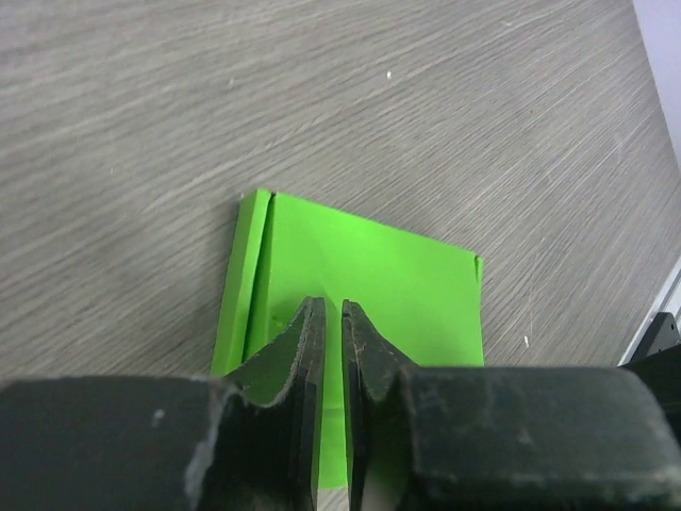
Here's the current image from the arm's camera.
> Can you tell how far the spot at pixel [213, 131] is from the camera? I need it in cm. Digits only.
17.1
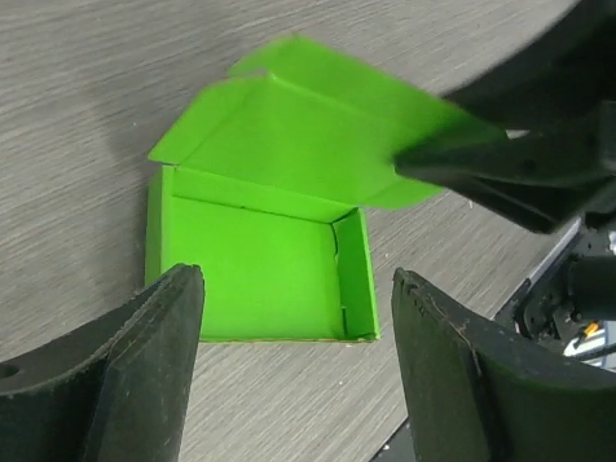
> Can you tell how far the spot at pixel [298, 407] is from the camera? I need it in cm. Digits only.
30.3
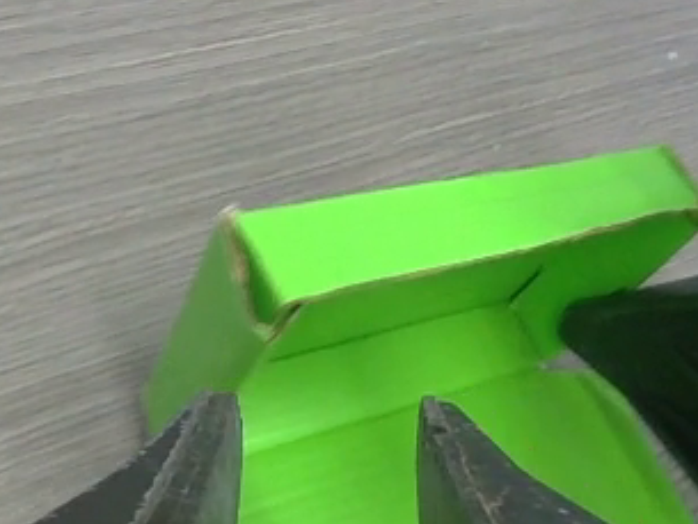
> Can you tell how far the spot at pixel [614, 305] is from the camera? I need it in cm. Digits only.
24.6
